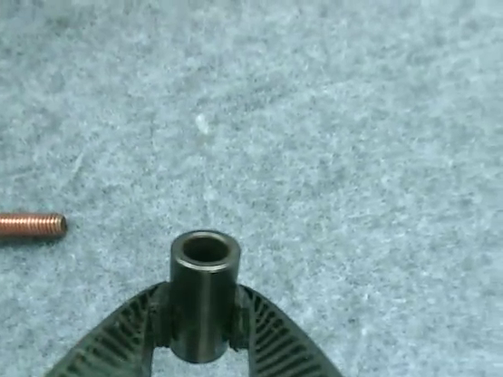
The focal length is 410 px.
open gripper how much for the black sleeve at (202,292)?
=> roughly 1.7 centimeters
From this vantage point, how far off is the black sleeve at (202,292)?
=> roughly 10.1 centimeters
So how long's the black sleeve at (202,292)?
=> roughly 3.8 centimeters
